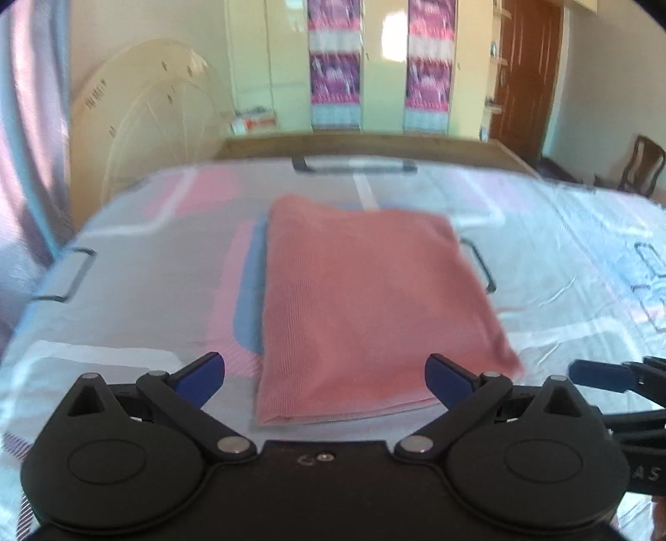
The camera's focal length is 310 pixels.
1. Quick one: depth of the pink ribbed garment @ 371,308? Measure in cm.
33.5
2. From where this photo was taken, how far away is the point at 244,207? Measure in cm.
49.3
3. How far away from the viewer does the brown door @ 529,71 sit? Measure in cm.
213.3
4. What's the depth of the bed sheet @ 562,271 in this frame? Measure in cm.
38.5
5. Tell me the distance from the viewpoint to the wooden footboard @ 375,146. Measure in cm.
168.4
